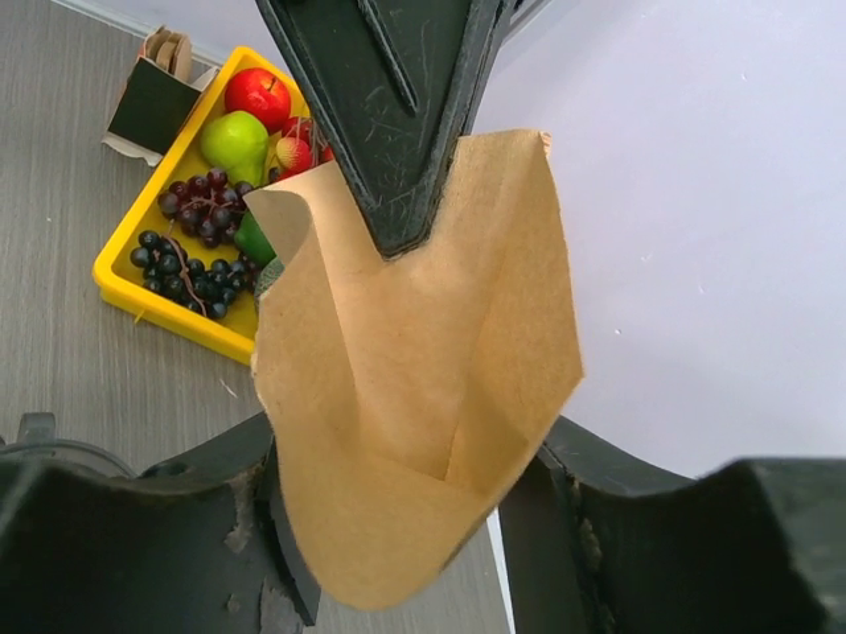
A hand reaching in from which edge of the photo is less likely to knock the pale green fruit @ (233, 139), right or left?
1: right 2: left
1
To push the pale green fruit @ (233, 139) off the nearer of the photo's left and right edges, which side of it do I poke, left or right?
1: right 2: left
1
